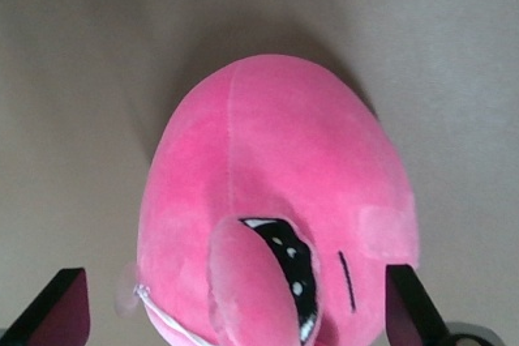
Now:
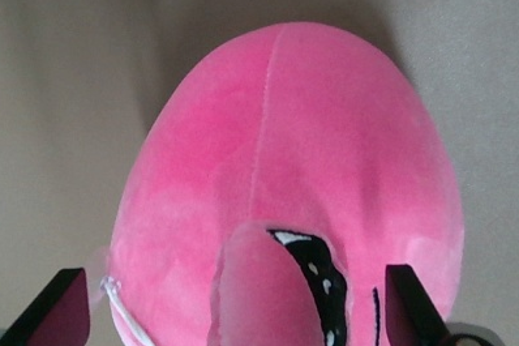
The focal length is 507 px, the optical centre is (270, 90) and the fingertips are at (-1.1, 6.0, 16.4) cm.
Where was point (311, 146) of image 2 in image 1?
[269, 153]
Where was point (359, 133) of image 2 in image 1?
[305, 136]
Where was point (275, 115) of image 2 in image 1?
[239, 135]
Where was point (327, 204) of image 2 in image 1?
[288, 194]
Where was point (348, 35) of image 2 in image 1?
[292, 60]
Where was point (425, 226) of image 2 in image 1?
[372, 197]
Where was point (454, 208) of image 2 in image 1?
[399, 179]
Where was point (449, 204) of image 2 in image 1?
[392, 177]
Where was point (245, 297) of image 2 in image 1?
[226, 266]
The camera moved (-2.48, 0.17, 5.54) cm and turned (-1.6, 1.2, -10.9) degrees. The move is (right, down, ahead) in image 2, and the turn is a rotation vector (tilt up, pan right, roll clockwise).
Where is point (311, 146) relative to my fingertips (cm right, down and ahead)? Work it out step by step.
Same point in image 1: (269, 153)
Lens distortion: small
Without the rotation = (269, 153) rotated by (1.6, -1.2, 10.9) degrees = (248, 136)
Parallax in x = 248 - 311 = -63 px
Pixels from centre = 248 - 270 = -22 px
Depth = (focal length * move right - pixels from centre * move ahead) / parallax = (507 * (-2.48) - (-22) * 5.54) / (-63) = (-1257.36 - (-121.88)) / (-63) = -1135.48 / (-63) = 18.0 cm
Right of the camera = (x - centre x) * depth / focal length = (311 - 270) * 18.0 / 507 = 1.5 cm
Down from the camera = (y - centre y) * depth / focal length = (146 - 90) * 18.0 / 507 = 2.0 cm
Offset = (right, down, depth) - fingertips = (1.5, 2.0, 18.0) - (-1.1, 6.0, 16.4) = (2.6, -4.0, 1.6) cm
If I closed now, would that point be between the fingertips? no
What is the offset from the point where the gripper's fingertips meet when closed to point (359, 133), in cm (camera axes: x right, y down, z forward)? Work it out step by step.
Same point in image 1: (305, 136)
Lens distortion: small
Without the rotation = (305, 136) rotated by (1.6, -1.2, 10.9) degrees = (286, 127)
Parallax in x = 286 - 359 = -73 px
Pixels from centre = 286 - 270 = 16 px
Depth = (focal length * move right - pixels from centre * move ahead) / parallax = (507 * (-2.48) - 16 * 5.54) / (-73) = (-1257.36 - 88.64) / (-73) = -1346 / (-73) = 18.4 cm
Right of the camera = (x - centre x) * depth / focal length = (359 - 270) * 18.4 / 507 = 3.2 cm
Down from the camera = (y - centre y) * depth / focal length = (133 - 90) * 18.4 / 507 = 1.6 cm
Offset = (right, down, depth) - fingertips = (3.2, 1.6, 18.4) - (-1.1, 6.0, 16.4) = (4.3, -4.4, 2.0) cm
If I closed now, would that point be between the fingertips? no
